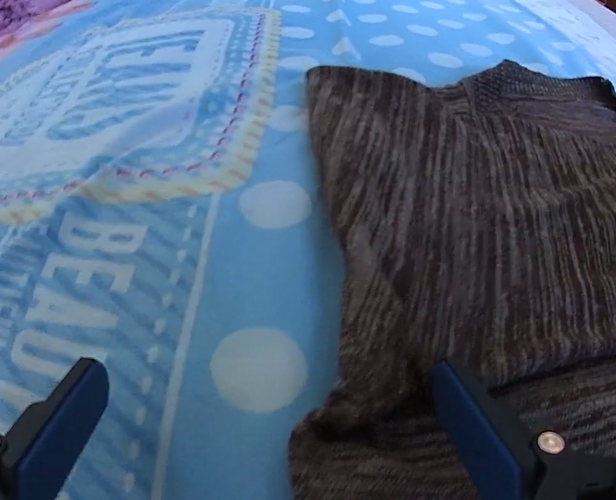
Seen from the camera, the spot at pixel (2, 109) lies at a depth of 25.7 centimeters.
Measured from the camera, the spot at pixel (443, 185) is 17.0 centimeters away.
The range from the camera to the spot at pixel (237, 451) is 10.0 centimeters.
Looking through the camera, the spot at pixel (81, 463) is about 9.3 centimeters away.
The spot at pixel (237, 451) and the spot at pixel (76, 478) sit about 5.4 centimeters from each other.
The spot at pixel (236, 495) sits 9.2 centimeters from the camera.
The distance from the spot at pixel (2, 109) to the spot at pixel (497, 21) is 54.1 centimeters.
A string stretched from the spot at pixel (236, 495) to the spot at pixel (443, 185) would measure 15.0 centimeters.
